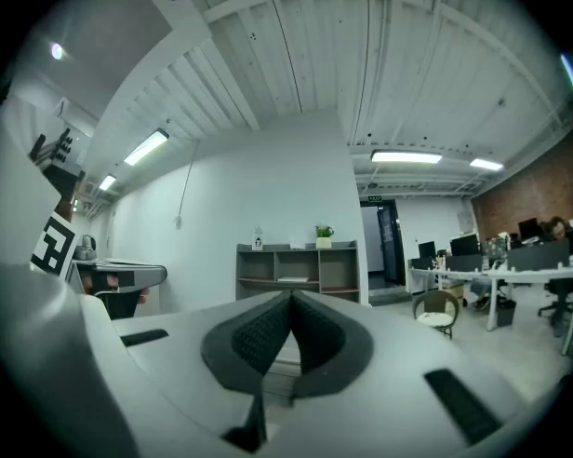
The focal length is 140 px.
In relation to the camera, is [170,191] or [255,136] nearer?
[255,136]

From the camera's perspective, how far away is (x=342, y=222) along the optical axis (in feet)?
3.31

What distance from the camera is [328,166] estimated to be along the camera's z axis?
3.705ft

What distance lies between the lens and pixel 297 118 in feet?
4.46

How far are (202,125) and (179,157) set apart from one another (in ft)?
2.28

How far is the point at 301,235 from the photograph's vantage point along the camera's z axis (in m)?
1.06

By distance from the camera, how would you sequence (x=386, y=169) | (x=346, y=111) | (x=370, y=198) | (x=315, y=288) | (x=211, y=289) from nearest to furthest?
(x=315, y=288)
(x=211, y=289)
(x=346, y=111)
(x=386, y=169)
(x=370, y=198)

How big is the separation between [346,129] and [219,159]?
5.707 feet

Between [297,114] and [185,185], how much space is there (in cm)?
165.3

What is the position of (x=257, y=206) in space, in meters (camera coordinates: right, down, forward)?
(-0.260, -0.201, 1.214)

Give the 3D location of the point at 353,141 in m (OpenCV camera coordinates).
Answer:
(1.007, -1.337, 1.784)

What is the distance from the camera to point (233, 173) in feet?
4.50

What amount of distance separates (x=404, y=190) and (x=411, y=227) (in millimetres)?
1017

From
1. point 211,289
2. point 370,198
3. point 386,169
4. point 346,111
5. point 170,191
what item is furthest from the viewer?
point 370,198

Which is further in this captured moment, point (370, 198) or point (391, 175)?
point (370, 198)

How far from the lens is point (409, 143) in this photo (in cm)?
159.9

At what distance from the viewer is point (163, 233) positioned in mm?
1497

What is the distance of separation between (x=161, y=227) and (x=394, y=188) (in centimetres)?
483.4

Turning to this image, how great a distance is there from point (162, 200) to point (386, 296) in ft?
15.83

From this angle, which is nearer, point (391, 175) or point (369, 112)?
point (369, 112)

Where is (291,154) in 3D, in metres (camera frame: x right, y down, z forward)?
(0.047, -0.723, 1.247)

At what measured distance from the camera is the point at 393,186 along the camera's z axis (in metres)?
3.00

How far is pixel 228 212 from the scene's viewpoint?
128.0cm
